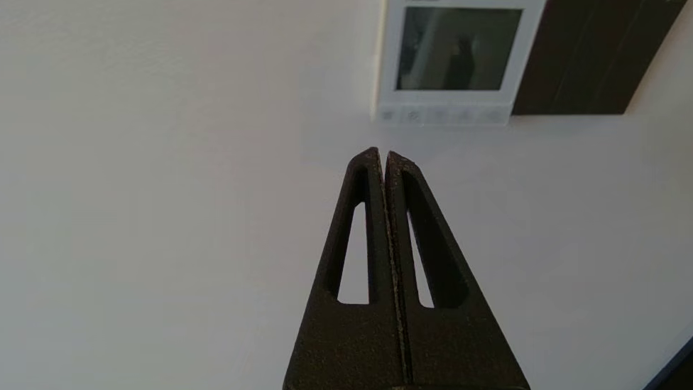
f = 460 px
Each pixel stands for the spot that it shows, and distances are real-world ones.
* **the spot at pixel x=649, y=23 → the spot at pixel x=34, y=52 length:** 348 mm
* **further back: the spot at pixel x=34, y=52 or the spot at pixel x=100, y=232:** the spot at pixel x=100, y=232
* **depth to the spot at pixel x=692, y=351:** 541 mm
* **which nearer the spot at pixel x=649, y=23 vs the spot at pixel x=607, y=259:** the spot at pixel x=649, y=23
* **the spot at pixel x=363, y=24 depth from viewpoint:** 260 mm
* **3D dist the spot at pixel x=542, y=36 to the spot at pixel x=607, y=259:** 255 mm
